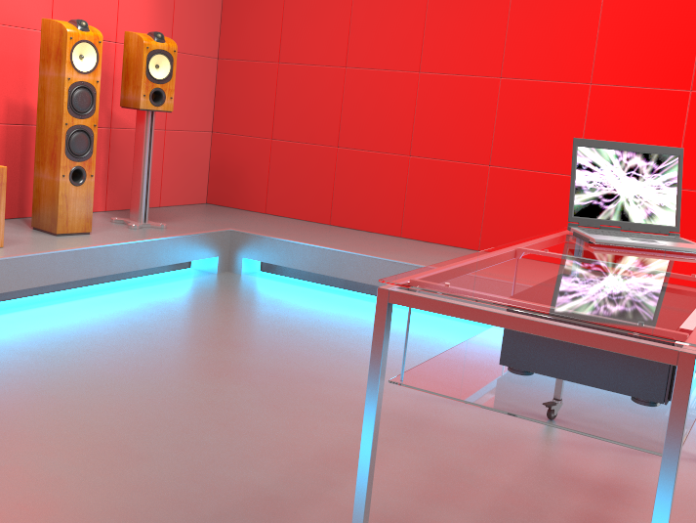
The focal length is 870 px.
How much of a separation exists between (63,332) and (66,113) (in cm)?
119

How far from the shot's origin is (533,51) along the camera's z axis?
484 cm

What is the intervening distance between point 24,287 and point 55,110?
0.94 metres

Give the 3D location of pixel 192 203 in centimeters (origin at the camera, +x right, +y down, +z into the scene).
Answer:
(-106, -39, 588)

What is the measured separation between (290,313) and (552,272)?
7.85ft

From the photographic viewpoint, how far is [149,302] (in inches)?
161

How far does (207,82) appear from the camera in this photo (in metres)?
5.78

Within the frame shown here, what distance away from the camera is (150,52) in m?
4.48

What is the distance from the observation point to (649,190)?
270 centimetres

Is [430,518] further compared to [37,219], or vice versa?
[37,219]

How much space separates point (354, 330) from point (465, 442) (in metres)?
1.28

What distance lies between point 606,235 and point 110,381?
5.51ft

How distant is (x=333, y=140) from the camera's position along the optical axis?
216 inches

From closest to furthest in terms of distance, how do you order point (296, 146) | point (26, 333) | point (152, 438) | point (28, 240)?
1. point (152, 438)
2. point (26, 333)
3. point (28, 240)
4. point (296, 146)

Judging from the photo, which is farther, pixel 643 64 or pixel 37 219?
pixel 643 64

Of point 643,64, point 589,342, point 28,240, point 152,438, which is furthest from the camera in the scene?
point 643,64

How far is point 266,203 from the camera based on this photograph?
19.0 ft

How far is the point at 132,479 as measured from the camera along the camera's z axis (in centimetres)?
223

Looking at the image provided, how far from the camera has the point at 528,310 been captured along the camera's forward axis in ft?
4.90

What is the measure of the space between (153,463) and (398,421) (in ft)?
2.89

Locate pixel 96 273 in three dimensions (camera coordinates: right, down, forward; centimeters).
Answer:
(-119, 6, 404)

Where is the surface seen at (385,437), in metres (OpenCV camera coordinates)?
(0.11, 0.55, 2.73)

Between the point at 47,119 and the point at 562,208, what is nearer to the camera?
the point at 47,119
